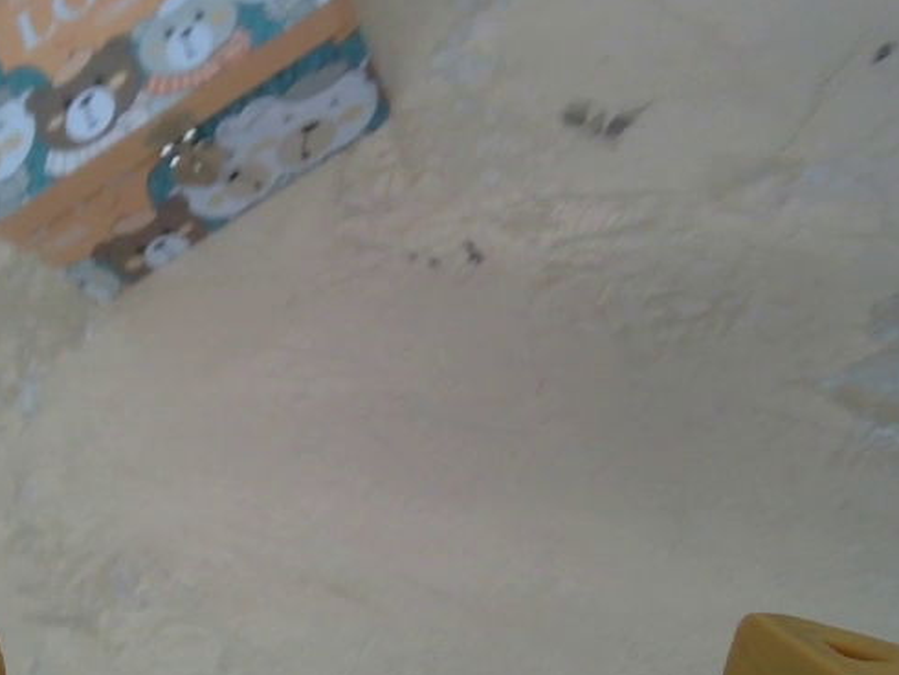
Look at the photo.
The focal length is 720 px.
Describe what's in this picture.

An orange and teal box with cartoon bears sits at the top left of a worn beige surface, with part of a yellow-orange gripper finger at the bottom right.

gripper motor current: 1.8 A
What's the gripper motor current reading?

1.8 A

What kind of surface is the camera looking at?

A worn, pale beige surface with scuffs and dark marks.

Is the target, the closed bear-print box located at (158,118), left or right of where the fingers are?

Left.

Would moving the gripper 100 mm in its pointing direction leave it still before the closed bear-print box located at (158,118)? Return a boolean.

True

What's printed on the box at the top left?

Cartoon bear faces

